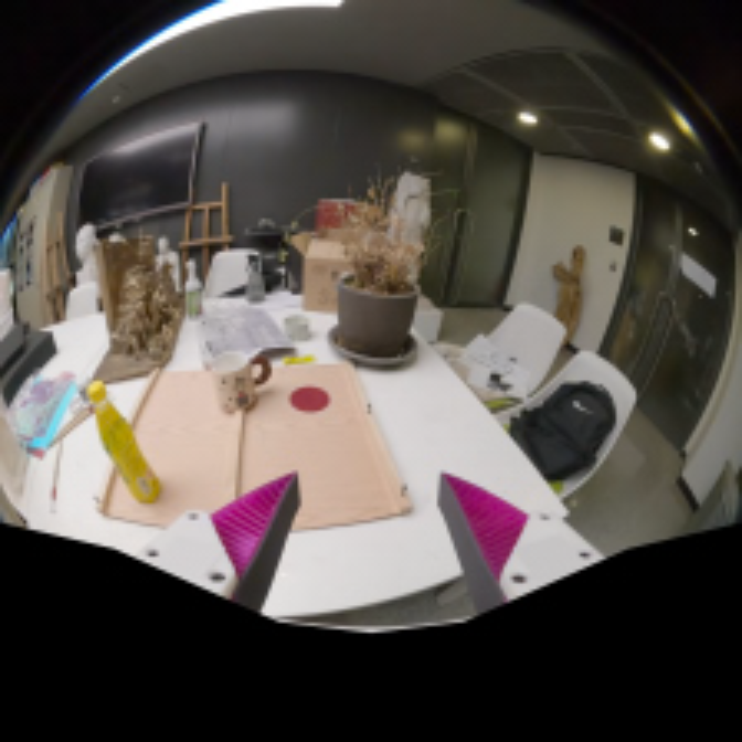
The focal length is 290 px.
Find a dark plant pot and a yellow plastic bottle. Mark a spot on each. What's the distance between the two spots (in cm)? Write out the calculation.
Dark plant pot: pixel (375, 326), depth: about 75.3 cm
Yellow plastic bottle: pixel (144, 481), depth: about 32.3 cm
Offset in the image plane: about 47.6 cm
Depth offset = 75.3 - 32.3 = 43.0 cm
Distance = sqrt(offset in the image plane^2 + depth offset^2) = sqrt(47.6^2 + 43.0^2) = 64.1 cm
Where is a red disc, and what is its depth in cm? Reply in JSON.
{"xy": [306, 399], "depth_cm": 64.9}
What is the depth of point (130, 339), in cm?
60.4
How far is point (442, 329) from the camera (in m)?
3.107
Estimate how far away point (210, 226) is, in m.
2.085
